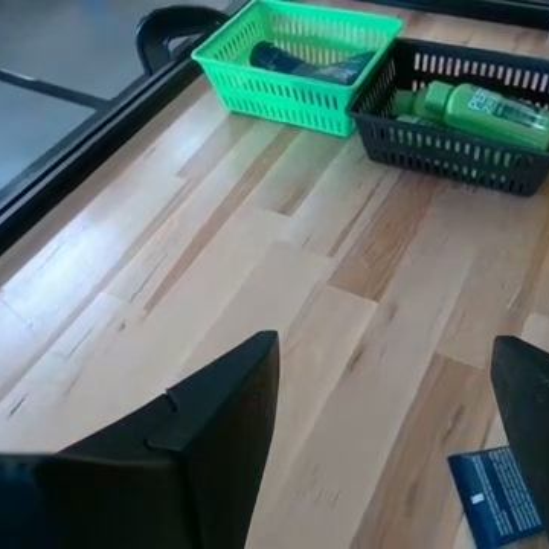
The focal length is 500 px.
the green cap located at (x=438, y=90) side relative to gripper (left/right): Right.
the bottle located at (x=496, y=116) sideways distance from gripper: Right by 10.0 centimetres.
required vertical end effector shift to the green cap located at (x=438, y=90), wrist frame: Up by 6.2 centimetres.
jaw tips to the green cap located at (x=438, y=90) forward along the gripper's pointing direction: 30.6 centimetres.
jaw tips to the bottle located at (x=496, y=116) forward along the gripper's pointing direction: 27.7 centimetres.
